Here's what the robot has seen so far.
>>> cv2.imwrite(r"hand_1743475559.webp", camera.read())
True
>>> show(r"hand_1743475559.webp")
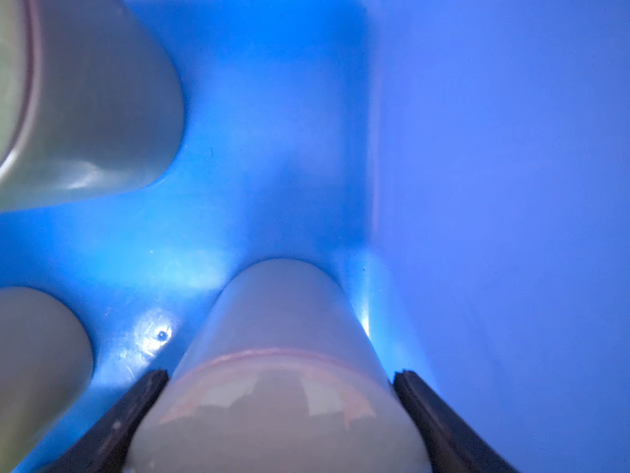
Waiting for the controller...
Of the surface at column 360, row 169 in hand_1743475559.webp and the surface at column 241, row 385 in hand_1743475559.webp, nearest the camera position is the surface at column 241, row 385 in hand_1743475559.webp.
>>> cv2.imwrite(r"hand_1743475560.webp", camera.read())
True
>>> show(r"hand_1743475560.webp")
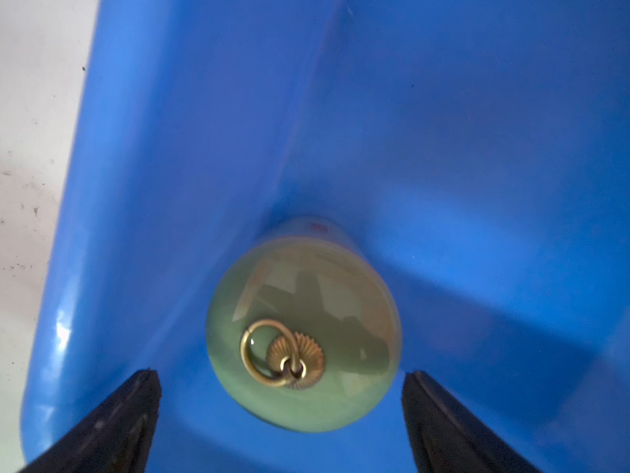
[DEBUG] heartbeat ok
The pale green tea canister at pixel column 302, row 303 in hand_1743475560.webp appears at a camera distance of 0.096 m.
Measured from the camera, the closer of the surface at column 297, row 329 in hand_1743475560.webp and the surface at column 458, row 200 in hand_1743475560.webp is the surface at column 297, row 329 in hand_1743475560.webp.
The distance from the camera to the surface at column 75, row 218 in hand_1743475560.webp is 0.067 m.
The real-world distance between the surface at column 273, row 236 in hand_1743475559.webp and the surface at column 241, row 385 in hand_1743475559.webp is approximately 0.090 m.
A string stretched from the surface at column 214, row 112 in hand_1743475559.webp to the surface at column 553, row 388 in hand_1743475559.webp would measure 0.246 m.
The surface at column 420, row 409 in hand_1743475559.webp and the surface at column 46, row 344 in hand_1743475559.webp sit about 0.169 m from each other.
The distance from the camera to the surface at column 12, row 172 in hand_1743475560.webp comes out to 0.185 m.
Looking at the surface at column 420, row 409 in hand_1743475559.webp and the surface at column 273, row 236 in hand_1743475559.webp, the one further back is the surface at column 273, row 236 in hand_1743475559.webp.
